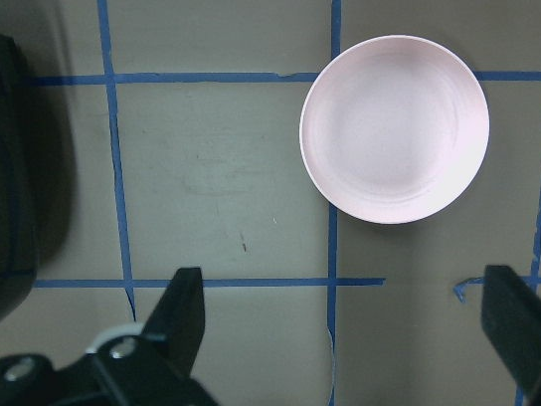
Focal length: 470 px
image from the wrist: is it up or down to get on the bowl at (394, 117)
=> up
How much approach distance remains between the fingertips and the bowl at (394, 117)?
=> 0.354 metres
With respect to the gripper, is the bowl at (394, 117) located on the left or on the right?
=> right
